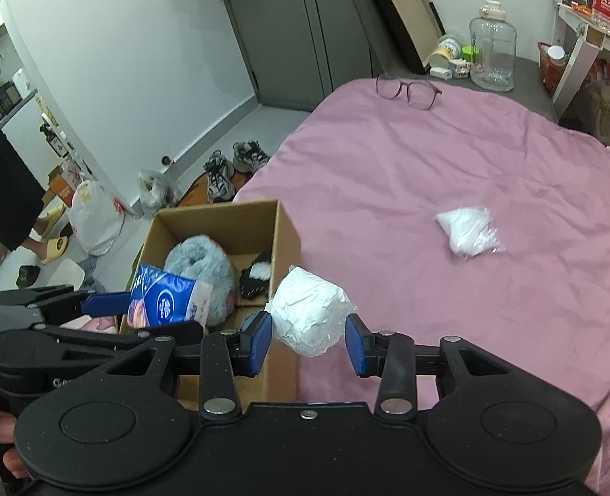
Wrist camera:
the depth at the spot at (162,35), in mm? 962 mm
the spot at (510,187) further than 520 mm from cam no
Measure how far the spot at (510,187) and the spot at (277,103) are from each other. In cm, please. 144.5 cm
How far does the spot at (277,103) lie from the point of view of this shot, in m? 1.526 m
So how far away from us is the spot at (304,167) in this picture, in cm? 45.6 cm
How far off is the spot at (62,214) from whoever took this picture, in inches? 56.4 in
